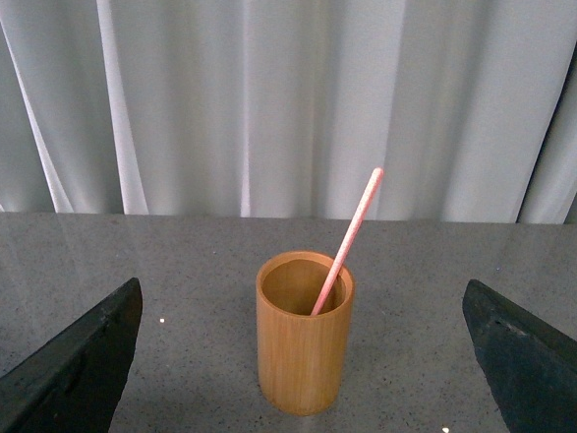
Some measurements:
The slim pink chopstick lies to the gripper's right.
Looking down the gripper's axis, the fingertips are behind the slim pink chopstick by 20.1 cm.
